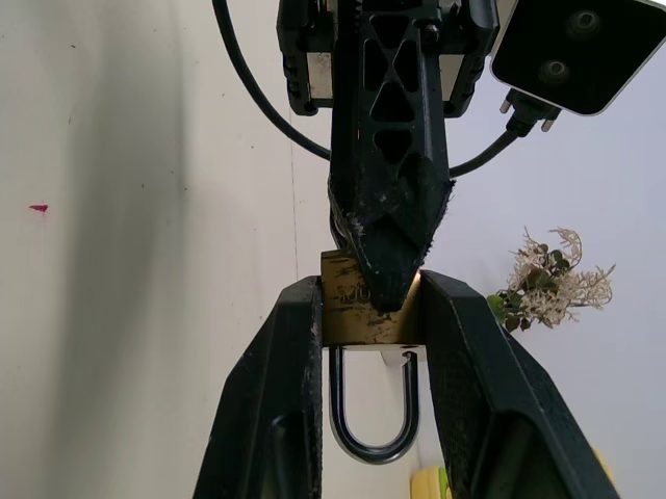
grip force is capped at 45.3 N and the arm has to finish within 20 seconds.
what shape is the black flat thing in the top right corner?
rectangle with rounded corners
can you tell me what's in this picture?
a black gripper is holding a brass padlock over a pale surface, with a black device, a plug on a cable and a small plant off to the right.
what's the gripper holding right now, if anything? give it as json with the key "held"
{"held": "brass padlock"}
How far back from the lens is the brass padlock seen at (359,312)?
8.9 cm
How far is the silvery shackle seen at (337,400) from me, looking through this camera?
10.3 cm
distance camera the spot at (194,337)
22.1 cm
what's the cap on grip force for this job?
the grip force is capped at 45.3 N.
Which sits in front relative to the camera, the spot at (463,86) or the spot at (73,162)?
the spot at (463,86)
